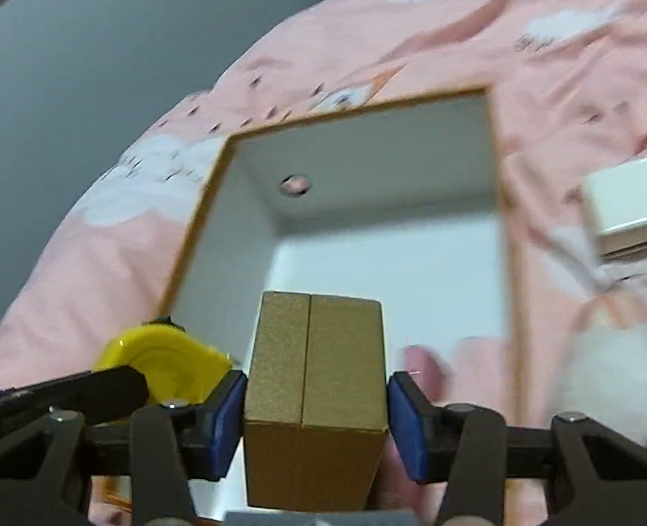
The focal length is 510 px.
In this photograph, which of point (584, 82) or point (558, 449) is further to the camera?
point (584, 82)

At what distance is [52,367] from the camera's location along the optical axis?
1.072ft

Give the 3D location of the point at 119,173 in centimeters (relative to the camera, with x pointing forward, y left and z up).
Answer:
(52.8, 22.5, 9.9)

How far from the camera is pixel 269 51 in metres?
0.724

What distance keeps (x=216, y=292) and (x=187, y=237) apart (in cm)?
5.3

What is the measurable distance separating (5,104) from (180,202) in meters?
1.082

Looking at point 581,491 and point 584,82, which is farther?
point 584,82

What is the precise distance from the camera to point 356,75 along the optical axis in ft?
1.954

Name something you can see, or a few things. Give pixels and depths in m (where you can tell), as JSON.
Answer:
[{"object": "pink bed", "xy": [636, 28], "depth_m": 0.424}, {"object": "gold box", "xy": [315, 383], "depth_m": 0.130}, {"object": "open cardboard box", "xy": [492, 158]}]

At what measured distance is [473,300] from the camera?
1.245ft

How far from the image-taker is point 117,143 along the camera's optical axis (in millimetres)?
1490

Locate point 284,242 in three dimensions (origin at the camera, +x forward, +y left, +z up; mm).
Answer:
(496, 38, 20)

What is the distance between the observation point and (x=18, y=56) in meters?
1.163

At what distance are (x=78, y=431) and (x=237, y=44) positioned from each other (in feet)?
6.409

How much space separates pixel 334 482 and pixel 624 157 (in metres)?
0.355

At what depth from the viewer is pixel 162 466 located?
2.98 inches

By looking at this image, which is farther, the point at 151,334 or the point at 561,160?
the point at 561,160

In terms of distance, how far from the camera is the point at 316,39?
0.690 meters
